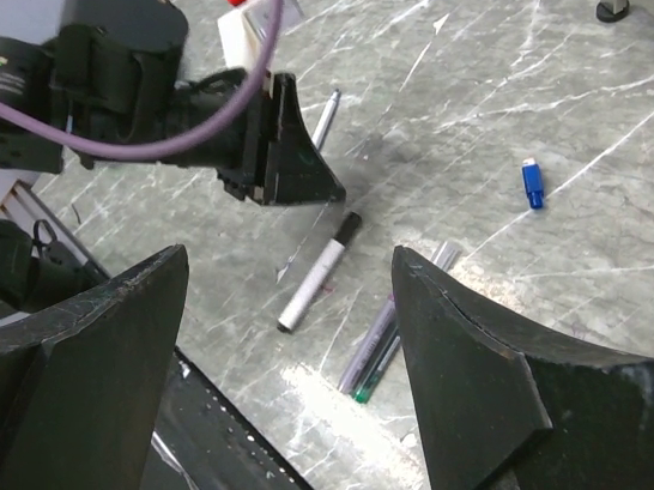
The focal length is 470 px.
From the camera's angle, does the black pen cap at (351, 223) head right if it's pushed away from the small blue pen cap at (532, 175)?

no

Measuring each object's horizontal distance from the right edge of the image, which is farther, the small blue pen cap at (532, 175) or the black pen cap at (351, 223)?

the black pen cap

